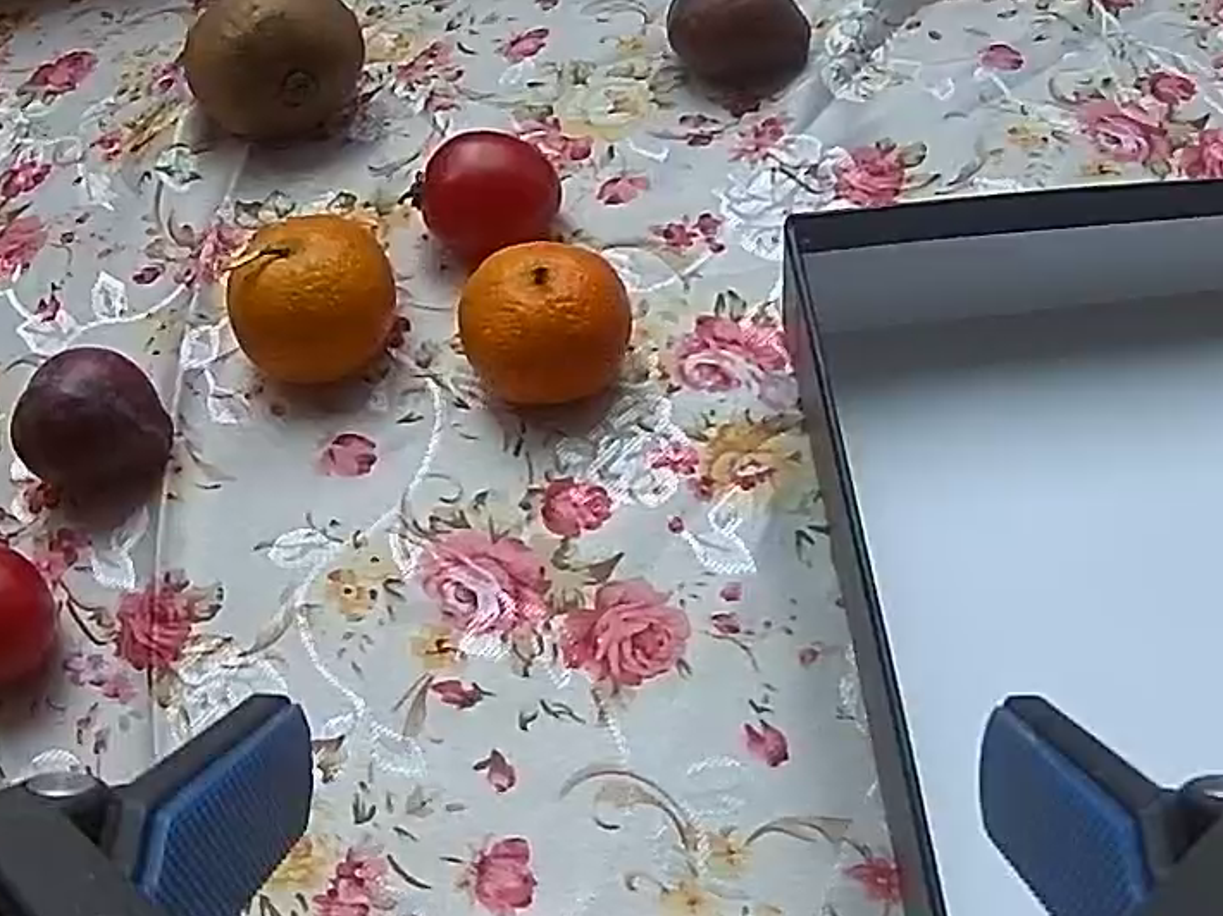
Because of the mandarin orange near (310,298), which side of the frame is the safe lane, left or right?
Right
Which of the image's two halves, left or right, should you print if you want the mandarin orange near (310,298) in the print?
Left
